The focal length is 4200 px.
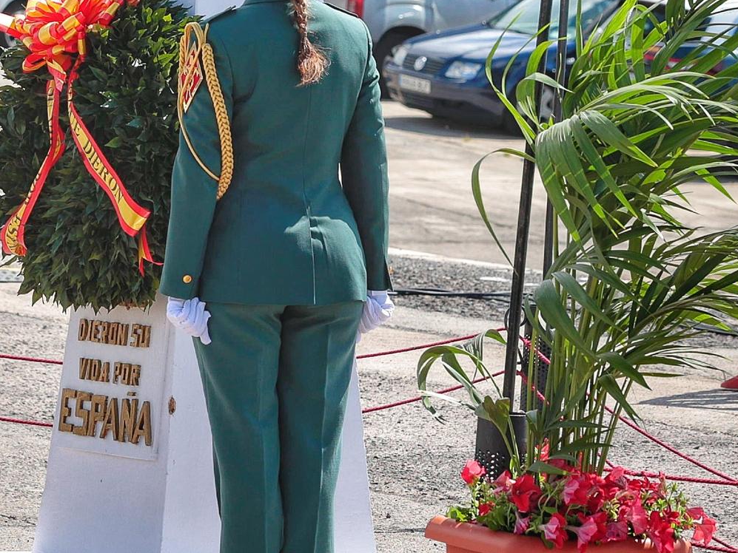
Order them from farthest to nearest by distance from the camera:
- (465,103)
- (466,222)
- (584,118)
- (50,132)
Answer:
(465,103)
(466,222)
(50,132)
(584,118)

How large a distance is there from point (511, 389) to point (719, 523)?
180 inches

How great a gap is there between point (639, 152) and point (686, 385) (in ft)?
37.8

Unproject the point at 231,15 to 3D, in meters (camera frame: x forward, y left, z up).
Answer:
(10.19, 0.33, 0.63)

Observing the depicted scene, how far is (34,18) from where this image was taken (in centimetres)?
1139

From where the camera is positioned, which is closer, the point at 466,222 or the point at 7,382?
the point at 7,382

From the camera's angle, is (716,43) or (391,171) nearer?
(716,43)

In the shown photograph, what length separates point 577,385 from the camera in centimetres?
957

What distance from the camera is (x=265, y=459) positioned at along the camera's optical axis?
1013 centimetres

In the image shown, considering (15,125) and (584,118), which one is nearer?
(584,118)

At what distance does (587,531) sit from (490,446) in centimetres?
130

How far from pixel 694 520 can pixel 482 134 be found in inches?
1237

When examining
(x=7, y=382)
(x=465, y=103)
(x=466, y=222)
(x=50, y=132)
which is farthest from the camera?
(x=465, y=103)

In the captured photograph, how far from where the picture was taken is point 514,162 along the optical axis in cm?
3904

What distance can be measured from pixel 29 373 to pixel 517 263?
8.84 m

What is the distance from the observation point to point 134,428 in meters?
11.5

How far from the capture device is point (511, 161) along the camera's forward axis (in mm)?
38572

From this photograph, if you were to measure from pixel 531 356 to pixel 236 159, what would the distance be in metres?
0.89

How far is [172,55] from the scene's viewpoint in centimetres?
1117

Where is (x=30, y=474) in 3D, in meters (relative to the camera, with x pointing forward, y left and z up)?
(14.97, 1.21, -0.71)

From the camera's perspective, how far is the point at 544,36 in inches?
411

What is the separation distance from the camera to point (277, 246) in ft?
32.9

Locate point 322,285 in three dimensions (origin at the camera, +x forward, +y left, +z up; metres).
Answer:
(10.10, 0.11, -0.02)
